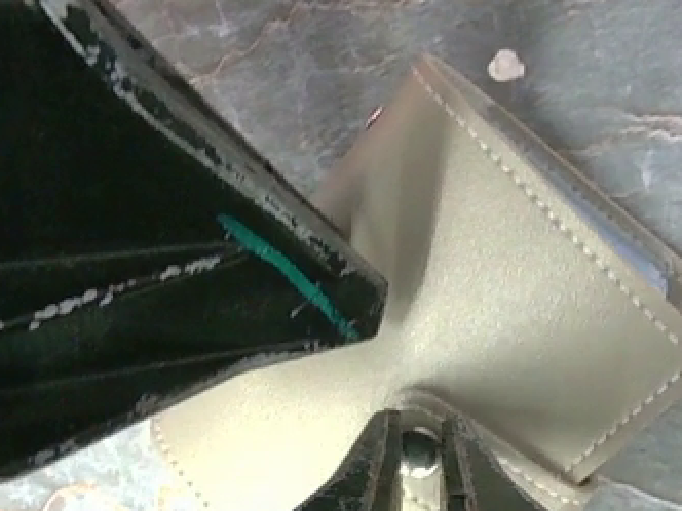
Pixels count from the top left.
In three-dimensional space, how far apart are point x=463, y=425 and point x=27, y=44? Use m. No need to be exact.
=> 0.09
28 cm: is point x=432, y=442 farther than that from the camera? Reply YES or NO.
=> NO
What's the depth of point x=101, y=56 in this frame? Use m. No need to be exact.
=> 0.09
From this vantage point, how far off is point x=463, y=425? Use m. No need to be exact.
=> 0.14
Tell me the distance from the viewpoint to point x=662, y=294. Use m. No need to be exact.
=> 0.14
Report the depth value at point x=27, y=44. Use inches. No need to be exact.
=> 4
